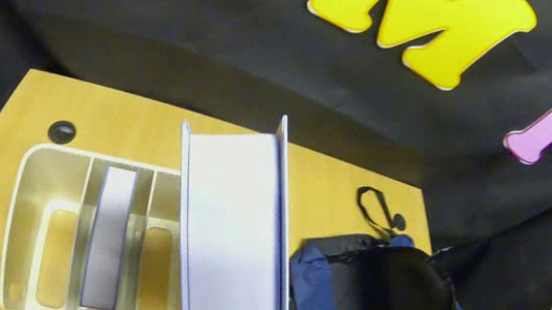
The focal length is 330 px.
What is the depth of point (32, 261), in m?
0.419
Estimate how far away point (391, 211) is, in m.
0.810
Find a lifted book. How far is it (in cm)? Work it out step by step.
Pixel: (235, 283)
Edge pixels: (181, 296), (288, 295)
Apparent size = √((288 - 181)² + (296 - 295)²) = 107 px
True size ≈ 3.9 cm
Distance from the camera = focal length · true size / apparent size = 330 · 3.9 / 107 = 12.0 cm
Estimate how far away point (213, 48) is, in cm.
50.6
